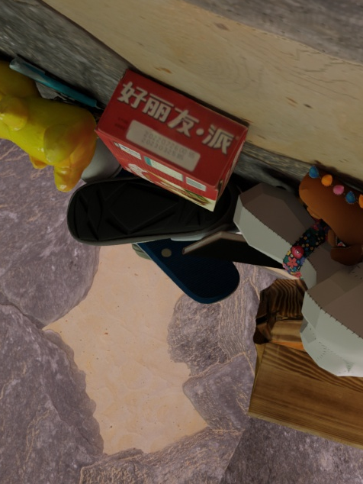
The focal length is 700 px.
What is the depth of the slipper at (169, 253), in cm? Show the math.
Edges: (135, 252), (239, 191)
Physical size across the line of sight ≈ 17.6 cm
Size in pixels = sqrt((239 - 135)^2 + (252 - 191)^2) = 121 px
Depth = focal length * physical size / size in pixels = 700 * 17.6 / 121 = 101.8 cm
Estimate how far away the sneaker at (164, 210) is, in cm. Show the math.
Edges: (66, 215), (236, 203)
Physical size across the line of sight ≈ 23.2 cm
Size in pixels = sqrt((236 - 66)^2 + (215 - 203)^2) = 170 px
Depth = focal length * physical size / size in pixels = 700 * 23.2 / 170 = 95.5 cm
